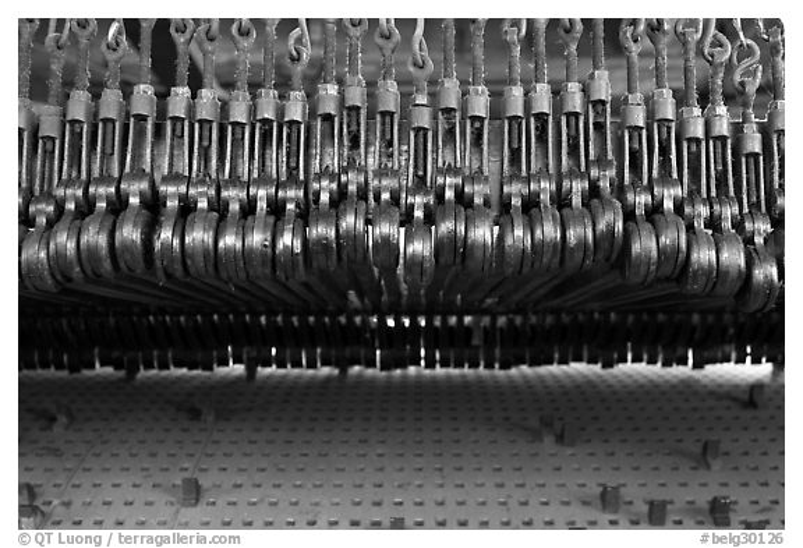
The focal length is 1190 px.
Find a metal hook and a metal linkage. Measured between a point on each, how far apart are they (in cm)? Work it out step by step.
Metal hook: pixel (746, 67), depth ≈ 141.9 cm
Metal linkage: pixel (418, 179), depth ≈ 138.9 cm
Gap in the image plane ≈ 41.4 cm
Depth gap = 141.9 - 138.9 = 3.0 cm
Distance = √(gap in the image plane² + depth gap²) = √(41.4² + 3.0²) = 41.5 cm
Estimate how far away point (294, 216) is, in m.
1.353
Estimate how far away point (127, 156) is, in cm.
139.9
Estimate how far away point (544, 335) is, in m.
2.103
